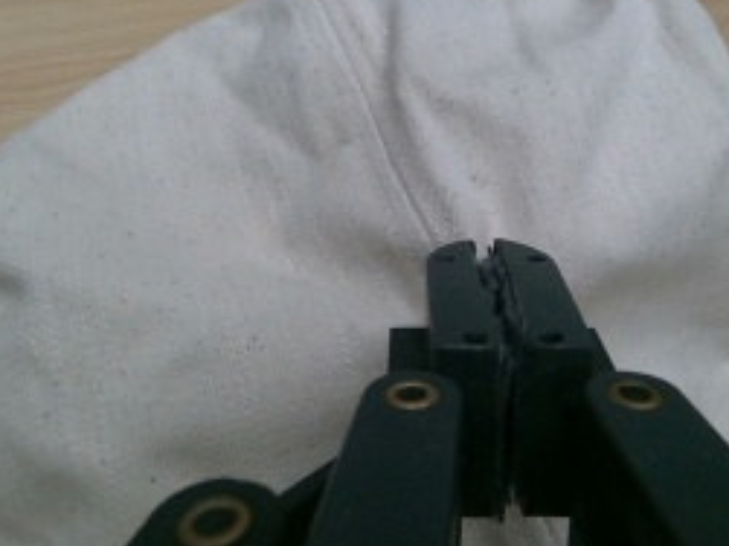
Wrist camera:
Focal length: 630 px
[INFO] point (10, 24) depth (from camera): 26.4cm
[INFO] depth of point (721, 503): 5.3cm
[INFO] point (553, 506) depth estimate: 8.0cm
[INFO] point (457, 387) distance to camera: 7.4cm
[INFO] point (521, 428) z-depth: 8.0cm
